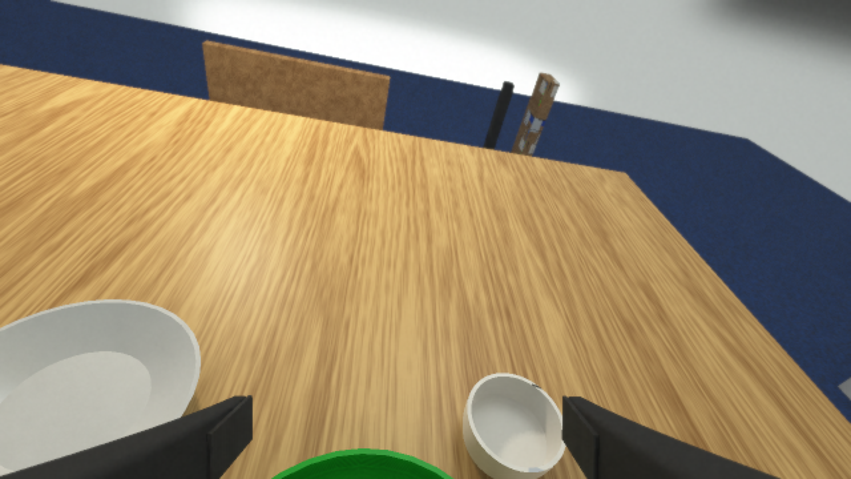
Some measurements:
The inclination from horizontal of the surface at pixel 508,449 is 0°.
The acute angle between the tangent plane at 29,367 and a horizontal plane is 28°.
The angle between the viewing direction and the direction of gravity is 53°.
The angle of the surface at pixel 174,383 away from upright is 54°.
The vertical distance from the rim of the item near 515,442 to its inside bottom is 0.02 meters.
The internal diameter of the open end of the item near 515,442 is 0.06 meters.
